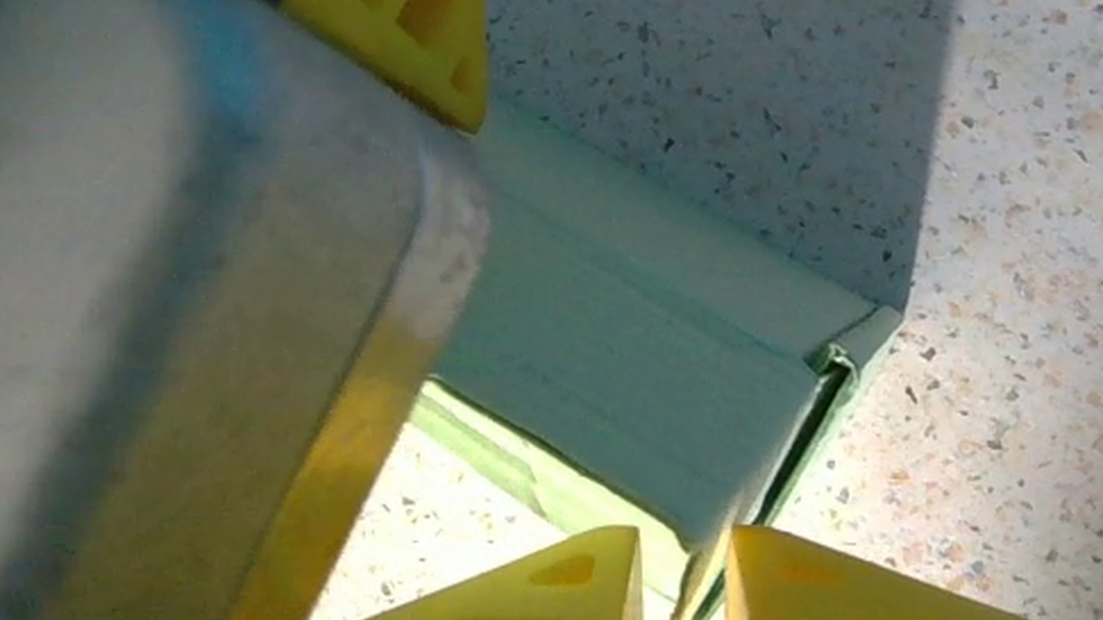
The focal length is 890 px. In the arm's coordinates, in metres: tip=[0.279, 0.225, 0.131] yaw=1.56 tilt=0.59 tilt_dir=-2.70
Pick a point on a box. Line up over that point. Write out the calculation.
Box: at (645, 346)
Spot straight below the gripper: (716, 533)
Offset right in the image ≈ -0.011 m
Offset up in the image ≈ 0.023 m
Image right, in the arm's axes = (cos(yaw), sin(yaw)) = (cos(1.56), sin(1.56)) = (0.011, 1.000)
Image up, in the arm's axes = (-sin(yaw), cos(yaw)) = (-1.000, 0.011)
Move = offset right * image right + offset up * image up = -0.011 * (0.011, 1.000) + 0.023 * (-1.000, 0.011) = (-0.023, -0.011) m
New position = tip + move = (0.279, 0.225) + (-0.023, -0.011) = (0.256, 0.214) m
Length of the move = sqrt((-0.023)^2 + (-0.011)^2) = 0.025 m
Lined up before the move (within 0.02 m)? 0.025 >= 0.02, so no
